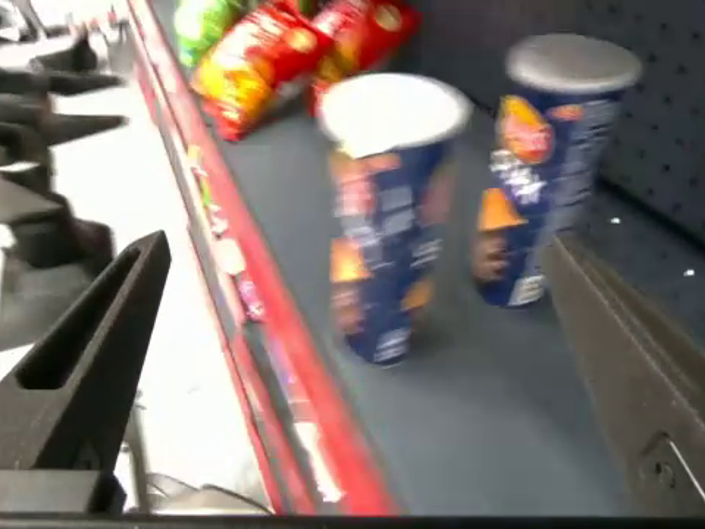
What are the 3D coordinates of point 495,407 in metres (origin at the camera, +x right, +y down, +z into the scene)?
(0.098, 0.099, 0.342)

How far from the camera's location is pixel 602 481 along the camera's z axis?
31.1 cm

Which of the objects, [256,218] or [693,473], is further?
[256,218]

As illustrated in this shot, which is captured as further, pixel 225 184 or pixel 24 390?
pixel 225 184

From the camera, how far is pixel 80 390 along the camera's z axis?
77mm

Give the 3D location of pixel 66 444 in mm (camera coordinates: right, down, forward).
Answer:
(-45, 28, 72)

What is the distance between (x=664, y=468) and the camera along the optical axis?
8.5 centimetres

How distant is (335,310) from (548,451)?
7.06 inches

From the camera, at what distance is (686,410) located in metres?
0.079

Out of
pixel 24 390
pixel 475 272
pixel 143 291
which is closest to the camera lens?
pixel 24 390

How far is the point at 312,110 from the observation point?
25.40 inches

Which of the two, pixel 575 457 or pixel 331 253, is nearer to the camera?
pixel 575 457

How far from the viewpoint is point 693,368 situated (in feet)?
0.283

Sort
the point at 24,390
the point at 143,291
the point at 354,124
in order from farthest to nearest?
the point at 354,124, the point at 143,291, the point at 24,390

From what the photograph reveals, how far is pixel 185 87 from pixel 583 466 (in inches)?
27.58

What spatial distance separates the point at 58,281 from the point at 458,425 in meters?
0.513

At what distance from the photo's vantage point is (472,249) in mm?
456

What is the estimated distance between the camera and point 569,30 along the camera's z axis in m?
0.416

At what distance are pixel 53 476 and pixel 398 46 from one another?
26.08 inches

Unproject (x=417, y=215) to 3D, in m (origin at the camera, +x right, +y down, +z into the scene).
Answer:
(0.040, -0.031, 0.307)

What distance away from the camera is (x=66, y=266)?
1.946 feet

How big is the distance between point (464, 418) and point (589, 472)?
3.13 inches
